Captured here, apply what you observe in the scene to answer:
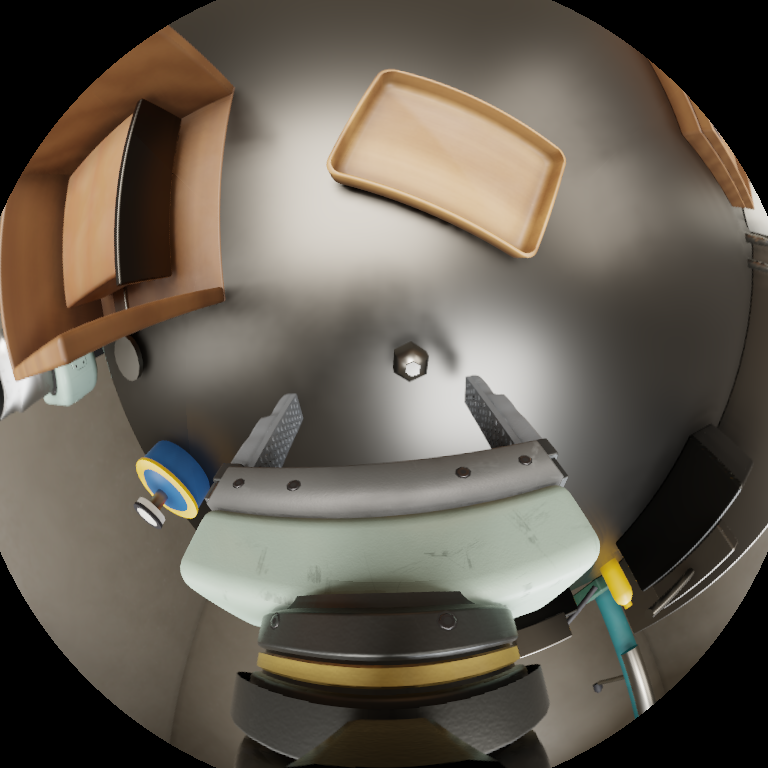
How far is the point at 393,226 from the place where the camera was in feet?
0.453

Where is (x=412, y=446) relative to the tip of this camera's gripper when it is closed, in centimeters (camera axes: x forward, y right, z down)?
(4.5, 2.6, 4.4)

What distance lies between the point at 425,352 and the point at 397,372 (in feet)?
0.077

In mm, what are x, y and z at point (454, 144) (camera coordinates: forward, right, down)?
(108, 46, -158)

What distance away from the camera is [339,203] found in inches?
5.14

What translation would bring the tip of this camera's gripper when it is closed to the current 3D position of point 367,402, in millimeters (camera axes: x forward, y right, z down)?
(27, -11, 5)

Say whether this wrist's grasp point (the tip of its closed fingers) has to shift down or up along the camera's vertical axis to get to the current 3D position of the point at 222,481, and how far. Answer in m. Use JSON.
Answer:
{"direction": "down", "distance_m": 0.024}

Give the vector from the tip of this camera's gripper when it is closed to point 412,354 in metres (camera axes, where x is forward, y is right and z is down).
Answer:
(-0.006, 0.020, -0.028)

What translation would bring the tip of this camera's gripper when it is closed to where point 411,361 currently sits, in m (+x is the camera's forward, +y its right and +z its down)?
(-0.006, 0.019, -0.023)

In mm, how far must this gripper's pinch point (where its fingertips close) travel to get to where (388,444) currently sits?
61

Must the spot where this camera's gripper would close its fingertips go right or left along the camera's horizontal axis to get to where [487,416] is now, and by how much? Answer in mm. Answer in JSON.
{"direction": "right", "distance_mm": 56}

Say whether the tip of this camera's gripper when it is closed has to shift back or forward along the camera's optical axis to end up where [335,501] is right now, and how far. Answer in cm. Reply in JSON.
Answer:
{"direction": "back", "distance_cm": 10.1}

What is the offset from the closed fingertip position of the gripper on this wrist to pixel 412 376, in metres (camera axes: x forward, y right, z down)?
(-0.004, 0.020, -0.014)

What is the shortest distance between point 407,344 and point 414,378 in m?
0.023

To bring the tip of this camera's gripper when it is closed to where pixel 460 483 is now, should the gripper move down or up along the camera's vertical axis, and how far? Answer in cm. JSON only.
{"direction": "down", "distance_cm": 1.8}

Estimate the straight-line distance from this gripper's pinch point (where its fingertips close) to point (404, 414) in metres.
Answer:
0.039

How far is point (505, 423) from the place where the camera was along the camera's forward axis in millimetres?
107

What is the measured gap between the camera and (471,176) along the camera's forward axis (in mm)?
119

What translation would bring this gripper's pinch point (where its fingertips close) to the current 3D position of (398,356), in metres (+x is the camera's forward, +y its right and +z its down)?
(-0.002, 0.011, -0.027)

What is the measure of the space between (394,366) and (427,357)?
0.023 meters
